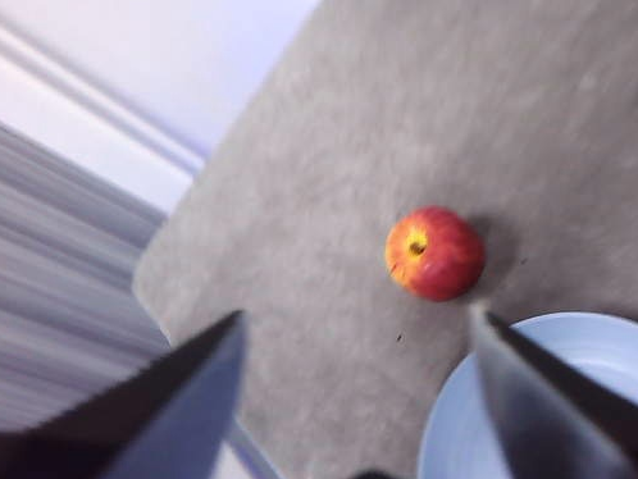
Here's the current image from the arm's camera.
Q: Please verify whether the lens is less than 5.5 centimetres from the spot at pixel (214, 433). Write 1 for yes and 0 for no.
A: 0
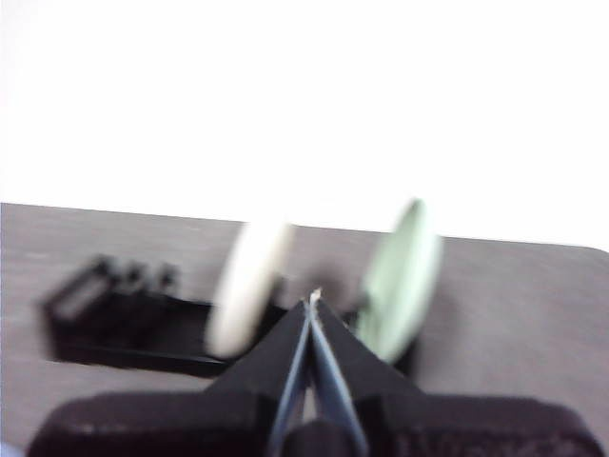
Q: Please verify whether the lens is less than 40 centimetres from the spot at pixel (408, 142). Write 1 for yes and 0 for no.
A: 0
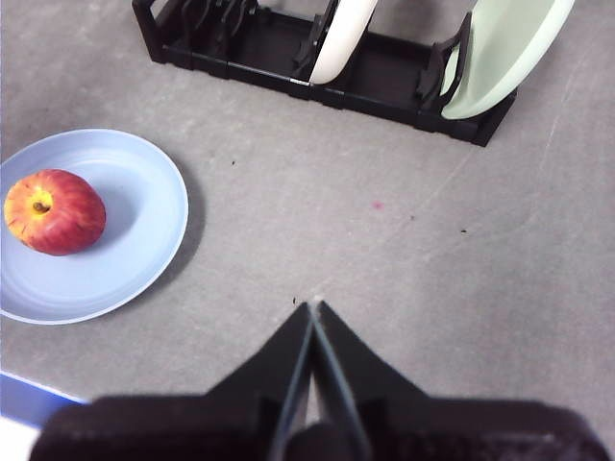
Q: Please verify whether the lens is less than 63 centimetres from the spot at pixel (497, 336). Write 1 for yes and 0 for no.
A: 1
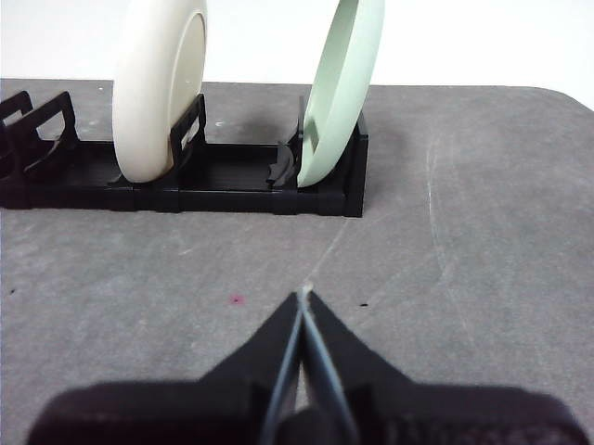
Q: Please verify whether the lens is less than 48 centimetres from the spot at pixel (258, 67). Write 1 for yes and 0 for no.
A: 0
